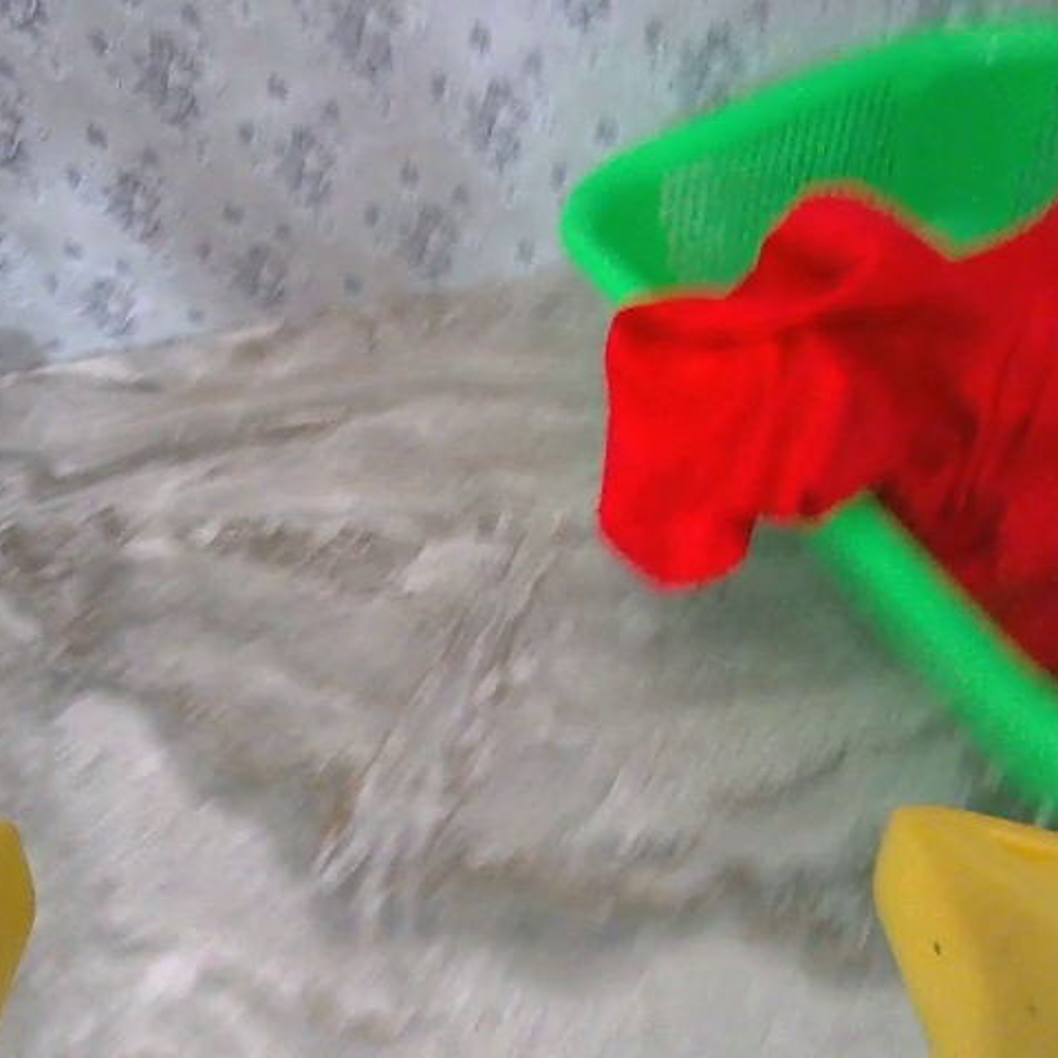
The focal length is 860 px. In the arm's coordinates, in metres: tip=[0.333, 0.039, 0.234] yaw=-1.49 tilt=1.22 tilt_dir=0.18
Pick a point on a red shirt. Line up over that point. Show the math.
Red shirt: at (929, 419)
Spot straight below the gripper: below the image
Offset right in the image ≈ 0.133 m
Offset up in the image ≈ 0.183 m
Image right, in the arm's axes = (cos(yaw), sin(yaw)) = (cos(-1.49), sin(-1.49)) = (0.081, -0.997)
Image up, in the arm's axes = (-sin(yaw), cos(yaw)) = (0.997, 0.081)
Move = offset right × image right + offset up × image up = 0.133 × (0.081, -0.997) + 0.183 × (0.997, 0.081) = (0.193, -0.118) m
Goal = tip + move = (0.333, 0.039) + (0.193, -0.118) = (0.526, -0.079) m
Length of the move = √(0.193² + (-0.118)²) = 0.226 m
Already lined up (within 0.02 m)? 0.226 ≥ 0.02, so no
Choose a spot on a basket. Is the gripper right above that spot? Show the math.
Basket: at (730, 166)
Spot straight below the gripper: below the image
Offset right in the image ≈ 0.117 m
Offset up in the image ≈ 0.392 m
Image right, in the arm's axes = (cos(yaw), sin(yaw)) = (cos(-1.49), sin(-1.49)) = (0.081, -0.997)
Image up, in the arm's axes = (-sin(yaw), cos(yaw)) = (0.997, 0.081)
Move = offset right × image right + offset up × image up = 0.117 × (0.081, -0.997) + 0.392 × (0.997, 0.081) = (0.400, -0.085) m
Goal = tip + move = (0.333, 0.039) + (0.400, -0.085) = (0.733, -0.046) m
Length of the move = √(0.400² + (-0.085)²) = 0.409 m
Lined up (within 0.02 m)? 0.409 ≥ 0.02, so no
